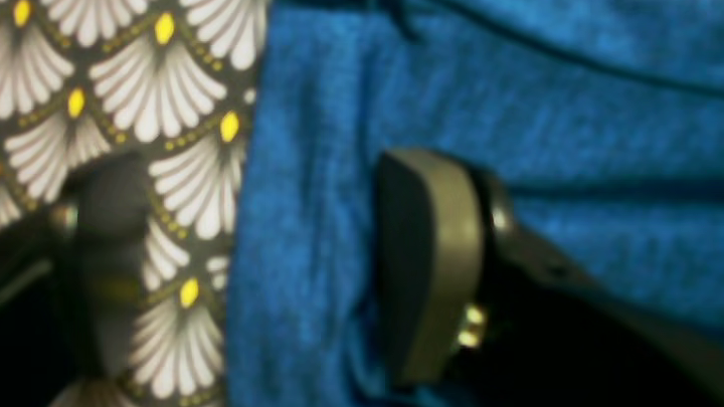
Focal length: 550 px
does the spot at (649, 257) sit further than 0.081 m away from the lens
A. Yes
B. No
A. Yes
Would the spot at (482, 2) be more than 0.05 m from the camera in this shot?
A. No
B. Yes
B. Yes
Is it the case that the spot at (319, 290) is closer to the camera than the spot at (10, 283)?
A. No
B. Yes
A. No
